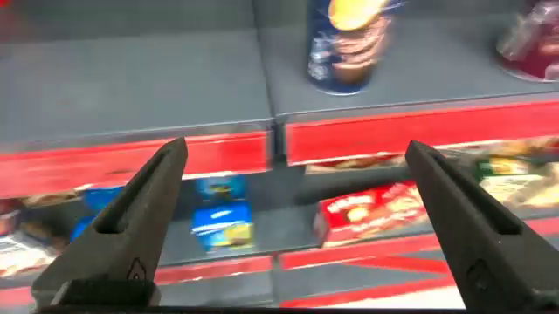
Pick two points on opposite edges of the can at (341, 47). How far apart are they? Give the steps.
True size ≈ 6.7 cm
Opposite edges: (307, 47), (385, 47)
Size in the image = 385 − 307 = 78 px
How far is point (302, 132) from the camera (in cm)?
25.9
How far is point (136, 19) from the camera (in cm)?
33.9
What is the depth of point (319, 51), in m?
0.24
